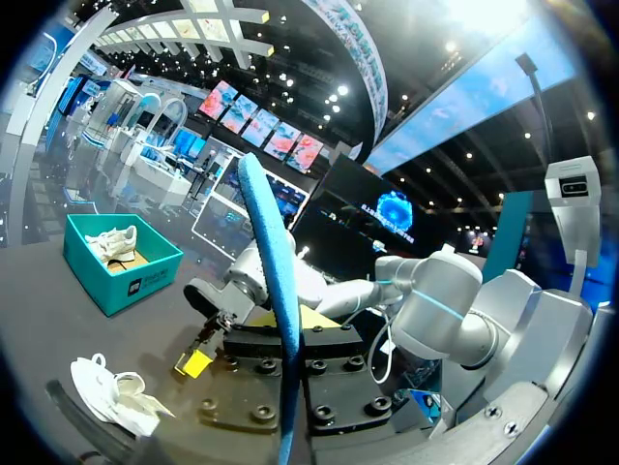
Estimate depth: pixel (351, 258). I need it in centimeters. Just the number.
242.5

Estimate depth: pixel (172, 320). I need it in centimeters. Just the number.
50.0

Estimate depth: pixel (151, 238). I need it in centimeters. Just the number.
65.1

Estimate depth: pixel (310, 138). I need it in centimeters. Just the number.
654.6

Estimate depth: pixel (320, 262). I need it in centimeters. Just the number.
245.1

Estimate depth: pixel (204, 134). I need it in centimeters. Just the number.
604.2

